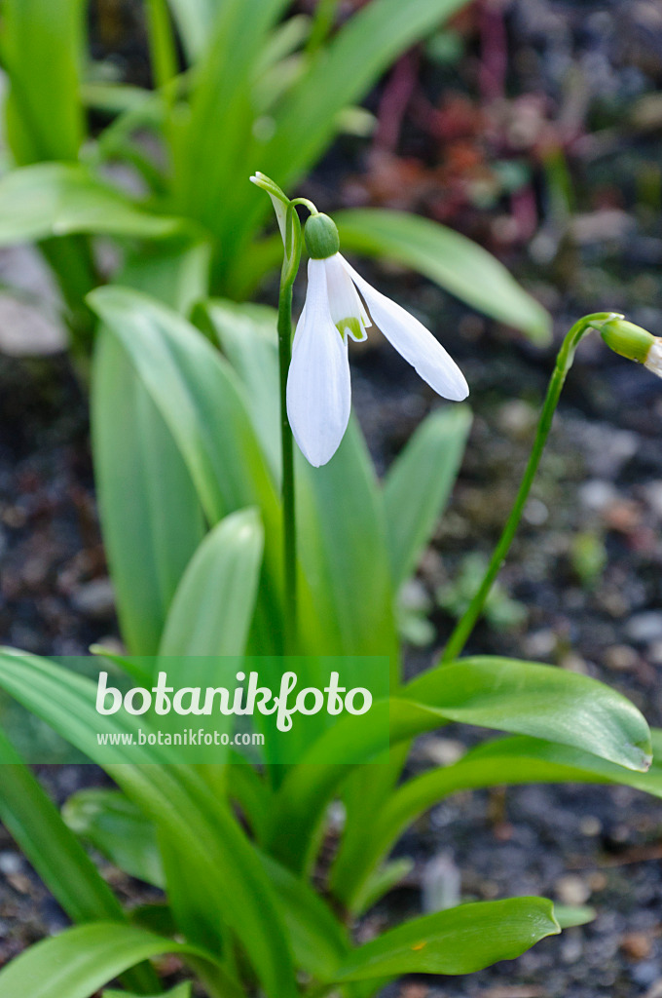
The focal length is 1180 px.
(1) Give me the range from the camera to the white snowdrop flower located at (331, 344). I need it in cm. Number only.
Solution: 14.1
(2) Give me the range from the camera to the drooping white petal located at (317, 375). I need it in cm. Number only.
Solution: 14.0
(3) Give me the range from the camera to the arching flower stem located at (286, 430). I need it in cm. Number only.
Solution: 16.5
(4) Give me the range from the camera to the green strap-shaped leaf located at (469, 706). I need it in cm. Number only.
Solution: 17.6
